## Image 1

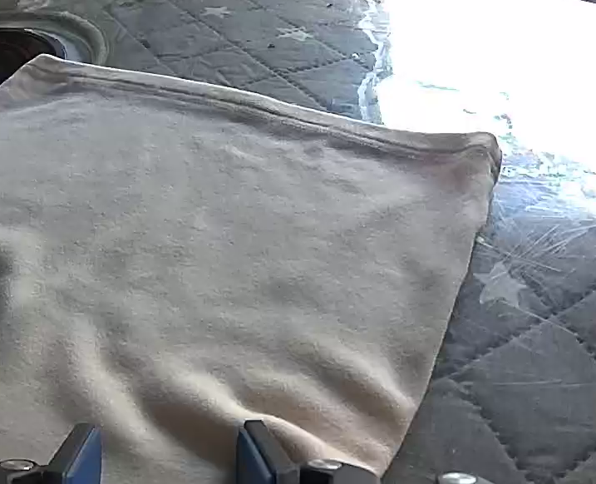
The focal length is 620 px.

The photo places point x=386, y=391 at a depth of 7.2 in.
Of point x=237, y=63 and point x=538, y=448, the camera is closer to point x=538, y=448.
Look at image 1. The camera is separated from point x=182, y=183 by 10.4 in.
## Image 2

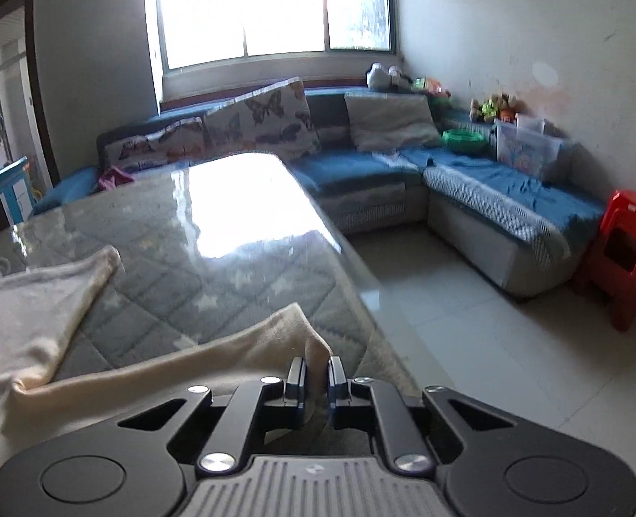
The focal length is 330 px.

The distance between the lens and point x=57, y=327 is 8.9 in.
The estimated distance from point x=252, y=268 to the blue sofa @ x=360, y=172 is 53.5 in.
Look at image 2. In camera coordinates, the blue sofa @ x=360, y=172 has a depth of 61.5 in.
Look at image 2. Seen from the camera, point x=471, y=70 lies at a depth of 76.4 in.
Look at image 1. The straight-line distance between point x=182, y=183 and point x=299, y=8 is 10.0 in.
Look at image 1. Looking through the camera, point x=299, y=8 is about 18.0 in away.
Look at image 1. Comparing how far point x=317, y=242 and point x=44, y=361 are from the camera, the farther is point x=317, y=242.
